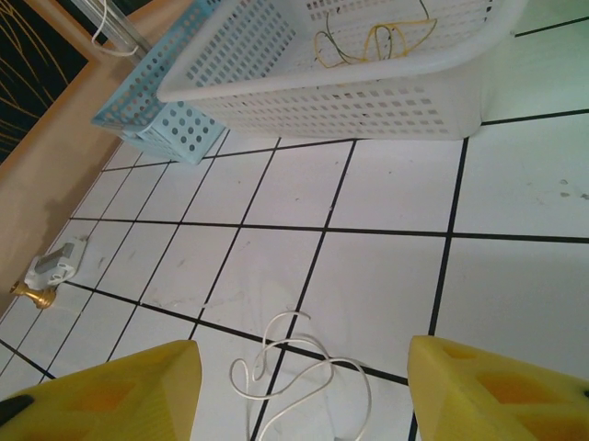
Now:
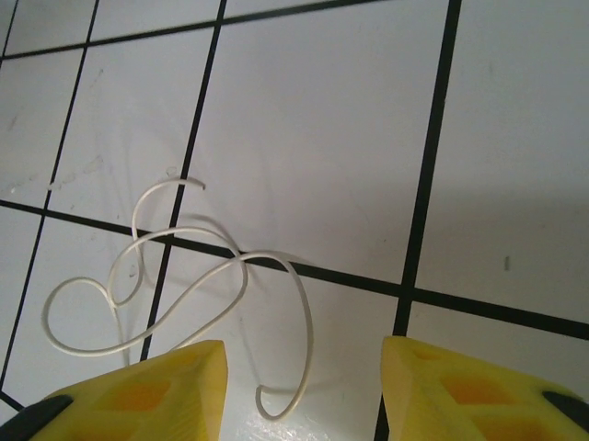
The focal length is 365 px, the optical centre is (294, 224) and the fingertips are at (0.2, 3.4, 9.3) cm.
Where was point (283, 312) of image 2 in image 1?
[354, 394]
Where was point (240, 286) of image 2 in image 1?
[328, 377]
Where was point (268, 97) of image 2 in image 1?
[351, 273]
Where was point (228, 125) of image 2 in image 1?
[327, 285]
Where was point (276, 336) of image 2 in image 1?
[348, 408]
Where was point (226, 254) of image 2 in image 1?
[320, 357]
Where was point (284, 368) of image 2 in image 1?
[350, 427]
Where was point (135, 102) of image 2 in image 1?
[269, 264]
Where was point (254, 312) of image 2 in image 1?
[335, 393]
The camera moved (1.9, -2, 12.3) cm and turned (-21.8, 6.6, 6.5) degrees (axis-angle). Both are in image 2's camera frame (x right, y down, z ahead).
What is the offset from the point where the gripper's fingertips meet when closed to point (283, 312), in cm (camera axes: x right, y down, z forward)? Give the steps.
In image 1: (354, 394)
Lens distortion: small
Corrected for the turn = (354, 394) rotated by (21.8, -6.6, -6.5) degrees = (317, 239)
Parallax in y = 239 - 312 = -73 px
Pixels from centre = 239 - 224 = 15 px
Depth = (focal length · move down - pixels from centre · move ahead) / parallax = (365 · (-2) - 15 · 12.3) / (-73) = (-730 - 184.5) / (-73) = -914.5 / (-73) = 12.5 cm
Right of the camera = (x - centre x) · depth / focal length = (283 - 294) · 12.5 / 365 = -0.4 cm
Down from the camera = (y - centre y) · depth / focal length = (312 - 224) · 12.5 / 365 = 3.0 cm
From the fingertips = (right, down, depth) - fingertips = (-0.4, 3.0, 12.5) - (0.2, 3.4, 9.3) = (-0.6, -0.4, 3.2) cm
Between the fingers? no
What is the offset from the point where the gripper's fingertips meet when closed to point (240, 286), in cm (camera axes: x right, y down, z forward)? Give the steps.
In image 1: (328, 377)
Lens distortion: small
Corrected for the turn = (328, 377) rotated by (21.8, -6.6, -6.5) degrees = (293, 228)
Parallax in y = 228 - 286 = -58 px
Pixels from centre = 228 - 224 = 4 px
Depth = (focal length · move down - pixels from centre · move ahead) / parallax = (365 · (-2) - 4 · 12.3) / (-58) = (-730 - 49.2) / (-58) = -779.2 / (-58) = 13.4 cm
Right of the camera = (x - centre x) · depth / focal length = (240 - 294) · 13.4 / 365 = -2.0 cm
Down from the camera = (y - centre y) · depth / focal length = (286 - 224) · 13.4 / 365 = 2.3 cm
From the fingertips = (right, down, depth) - fingertips = (-2.0, 2.3, 13.4) - (0.2, 3.4, 9.3) = (-2.2, -1.1, 4.1) cm
Between the fingers? no
